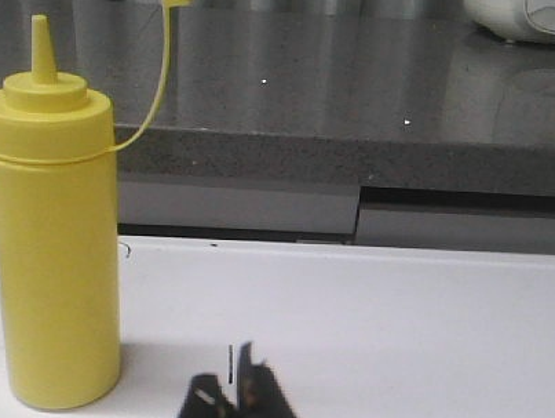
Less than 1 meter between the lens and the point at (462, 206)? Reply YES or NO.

YES

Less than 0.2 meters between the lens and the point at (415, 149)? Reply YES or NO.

NO

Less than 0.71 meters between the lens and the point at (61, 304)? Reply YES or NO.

YES

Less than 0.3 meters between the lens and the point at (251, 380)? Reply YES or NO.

YES

